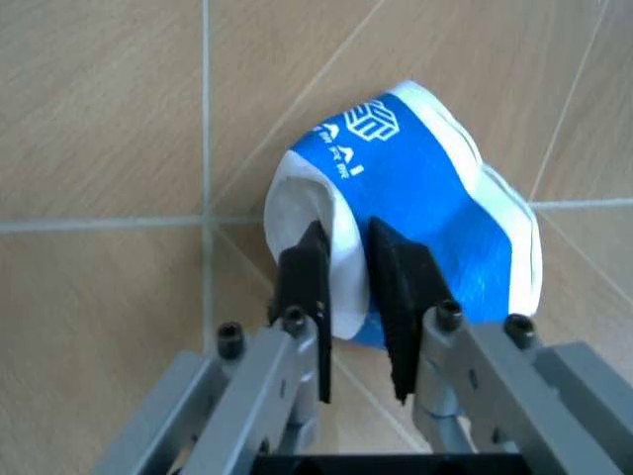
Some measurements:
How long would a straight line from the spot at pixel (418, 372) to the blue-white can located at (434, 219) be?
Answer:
Close to 6.2 cm.
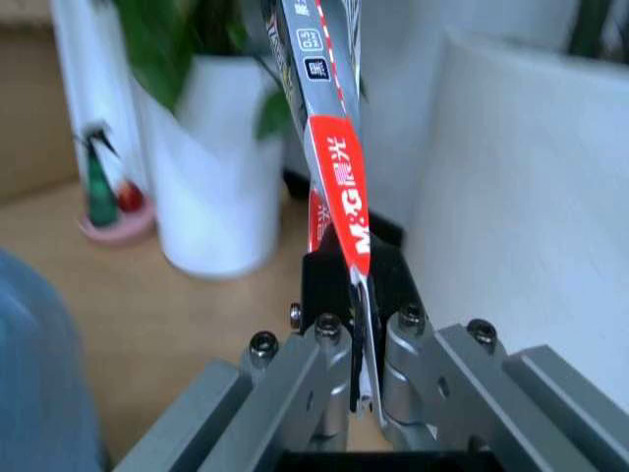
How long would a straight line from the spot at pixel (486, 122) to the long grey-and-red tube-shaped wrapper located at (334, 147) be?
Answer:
Close to 27.7 cm.
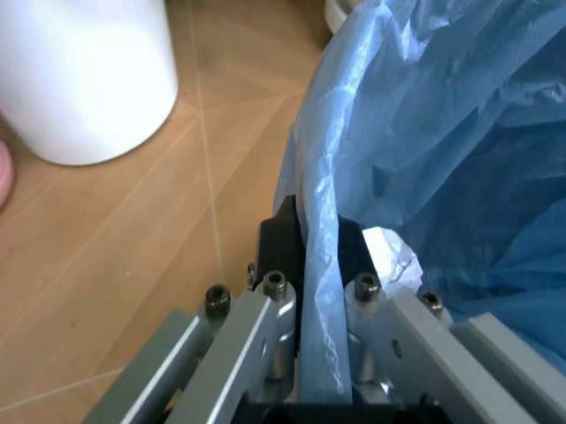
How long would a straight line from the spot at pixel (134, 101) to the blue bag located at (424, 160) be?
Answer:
Close to 53.5 cm.
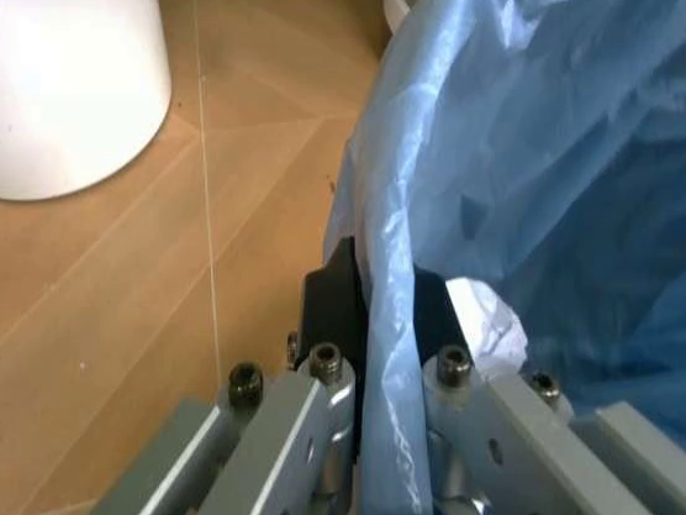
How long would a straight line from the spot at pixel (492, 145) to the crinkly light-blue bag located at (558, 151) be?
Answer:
Close to 3.1 cm.
